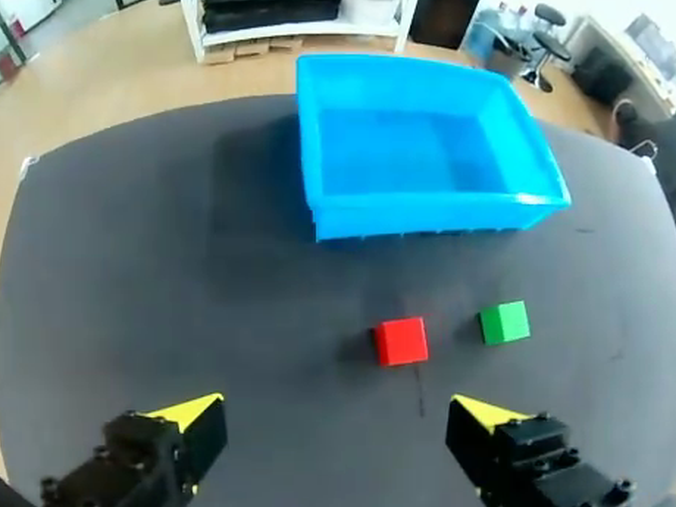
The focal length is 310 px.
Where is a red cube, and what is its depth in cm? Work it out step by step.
Pixel: (398, 338)
Opposite edges: (397, 319), (404, 363)
Size in the image = sqrt((404 - 397)^2 + (363 - 319)^2) = 45 px
True size: about 3.1 cm
Distance = focal length * true size / size in the image = 310 * 3.1 / 45 = 21.4 cm
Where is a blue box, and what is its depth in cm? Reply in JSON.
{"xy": [418, 144], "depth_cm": 28.5}
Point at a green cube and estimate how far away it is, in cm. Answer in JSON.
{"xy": [503, 321], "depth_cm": 21.7}
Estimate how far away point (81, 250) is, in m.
0.234
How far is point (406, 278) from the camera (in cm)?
24.9
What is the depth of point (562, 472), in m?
0.045
